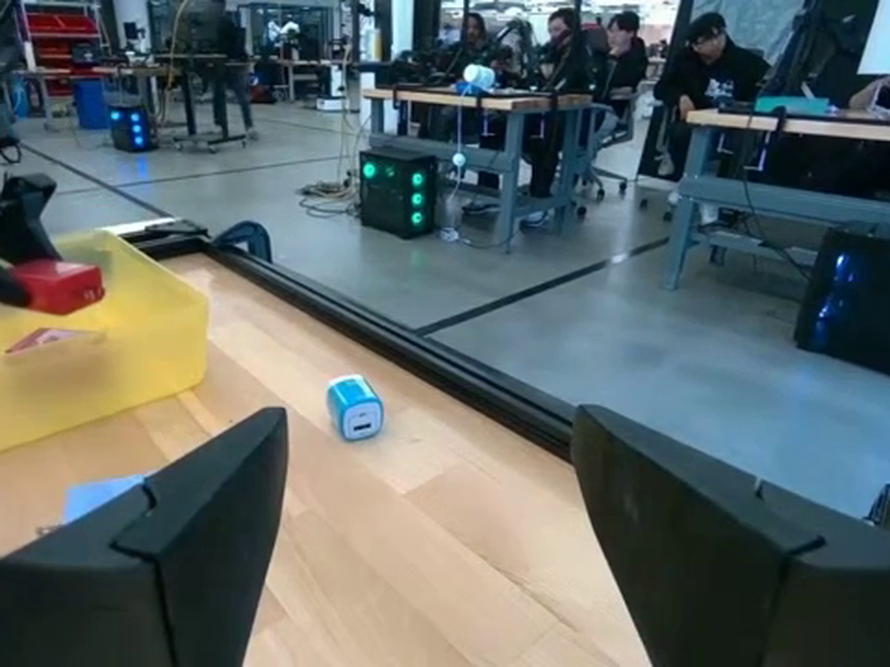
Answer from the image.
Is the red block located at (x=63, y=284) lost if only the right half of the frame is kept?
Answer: yes
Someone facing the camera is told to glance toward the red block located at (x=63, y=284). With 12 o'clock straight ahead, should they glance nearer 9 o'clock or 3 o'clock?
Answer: 3 o'clock
